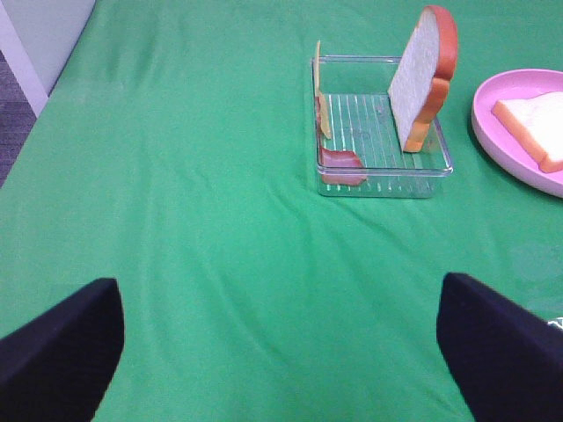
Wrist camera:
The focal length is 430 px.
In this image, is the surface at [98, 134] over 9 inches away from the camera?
Yes.
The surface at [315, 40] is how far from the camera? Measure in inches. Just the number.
25.6
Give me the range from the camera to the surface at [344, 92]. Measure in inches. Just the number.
22.5
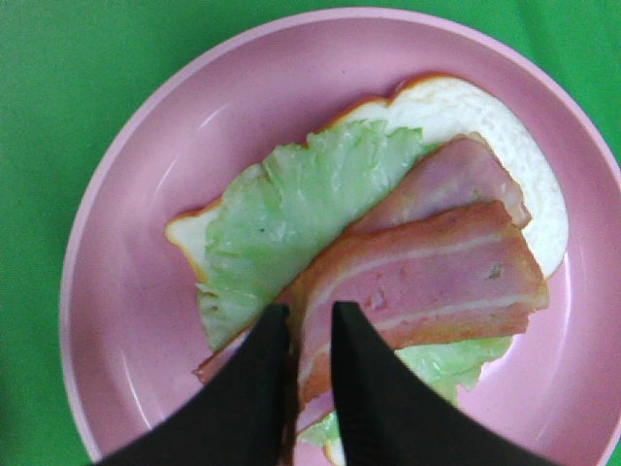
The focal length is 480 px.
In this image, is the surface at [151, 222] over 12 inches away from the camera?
No.
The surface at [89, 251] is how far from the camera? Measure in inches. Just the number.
6.1
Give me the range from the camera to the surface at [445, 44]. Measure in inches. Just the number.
6.9
